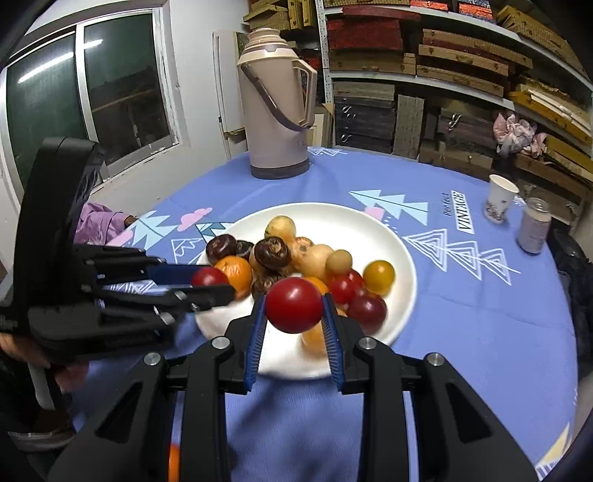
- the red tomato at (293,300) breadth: 29 mm
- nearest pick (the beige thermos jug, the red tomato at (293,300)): The red tomato
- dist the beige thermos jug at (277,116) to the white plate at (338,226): 282 mm
